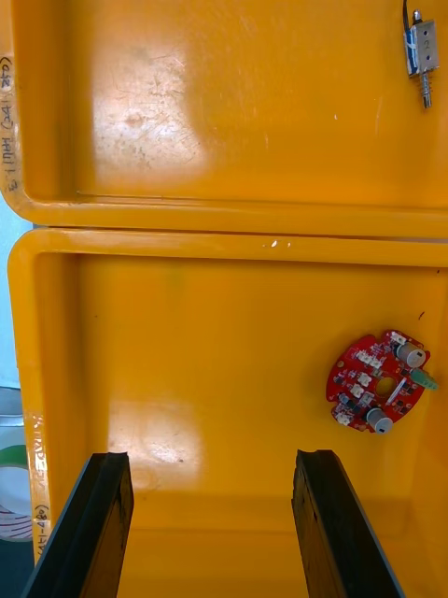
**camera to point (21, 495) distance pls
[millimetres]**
311 millimetres from the camera.

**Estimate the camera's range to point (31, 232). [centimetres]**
Maybe 23 centimetres.

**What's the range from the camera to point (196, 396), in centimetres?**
Point (196, 396) sits about 32 centimetres away.

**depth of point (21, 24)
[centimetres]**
21 centimetres, roughly.

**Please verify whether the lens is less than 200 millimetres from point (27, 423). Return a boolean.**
False

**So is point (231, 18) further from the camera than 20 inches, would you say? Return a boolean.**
False

